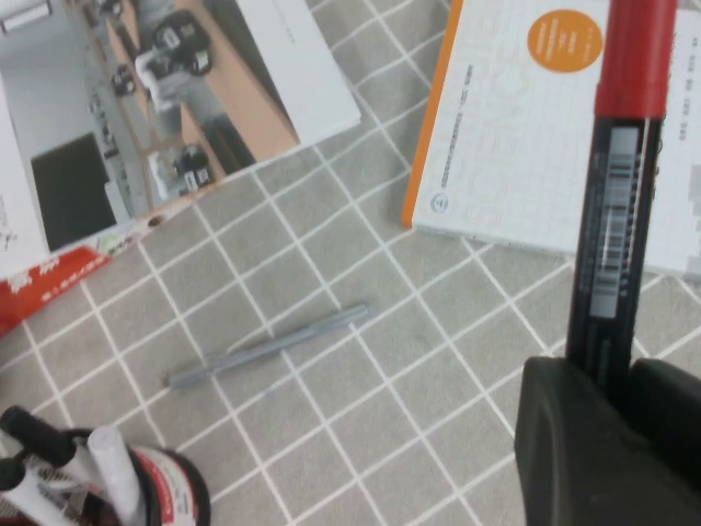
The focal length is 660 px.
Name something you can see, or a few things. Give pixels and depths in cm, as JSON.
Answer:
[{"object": "pen", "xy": [611, 241], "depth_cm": 10.3}]

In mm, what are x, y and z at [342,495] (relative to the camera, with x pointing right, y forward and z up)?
(-1, 408, -137)

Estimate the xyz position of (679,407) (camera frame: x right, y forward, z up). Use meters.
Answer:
(0.049, 0.097, -0.020)

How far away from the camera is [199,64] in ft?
1.614

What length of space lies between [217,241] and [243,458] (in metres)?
0.151

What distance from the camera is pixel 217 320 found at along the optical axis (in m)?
0.454

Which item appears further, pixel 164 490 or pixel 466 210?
pixel 466 210

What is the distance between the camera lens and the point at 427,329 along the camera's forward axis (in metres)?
0.432

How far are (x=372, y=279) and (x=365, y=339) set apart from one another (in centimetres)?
4.1

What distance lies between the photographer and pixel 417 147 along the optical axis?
457 millimetres

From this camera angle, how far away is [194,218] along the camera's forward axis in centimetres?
48.0

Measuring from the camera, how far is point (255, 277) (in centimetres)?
46.0

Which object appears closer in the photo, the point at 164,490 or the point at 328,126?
the point at 164,490

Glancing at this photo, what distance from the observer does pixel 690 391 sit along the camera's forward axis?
0.098m

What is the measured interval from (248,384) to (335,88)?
0.703 feet

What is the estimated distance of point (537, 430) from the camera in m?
0.096

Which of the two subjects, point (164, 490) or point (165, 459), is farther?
point (165, 459)

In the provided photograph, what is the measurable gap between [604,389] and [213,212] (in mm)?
399
